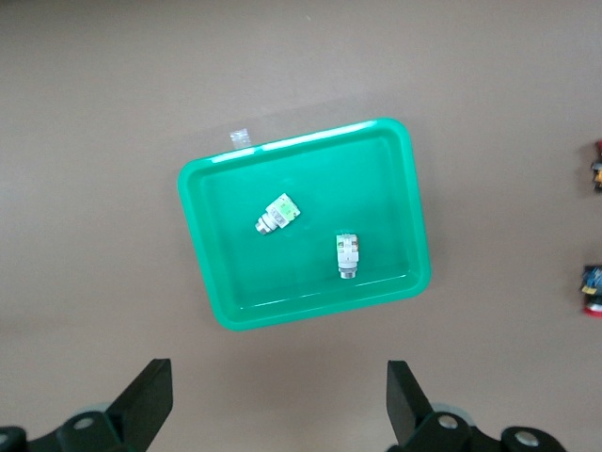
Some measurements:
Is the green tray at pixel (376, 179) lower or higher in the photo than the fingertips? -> higher
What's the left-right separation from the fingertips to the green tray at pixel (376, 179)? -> right: 11.6 centimetres
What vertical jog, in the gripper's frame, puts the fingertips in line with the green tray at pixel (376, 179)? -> up: 10.3 centimetres
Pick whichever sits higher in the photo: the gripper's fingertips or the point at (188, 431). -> the gripper's fingertips
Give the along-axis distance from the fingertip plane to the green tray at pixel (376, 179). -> 38.1 centimetres
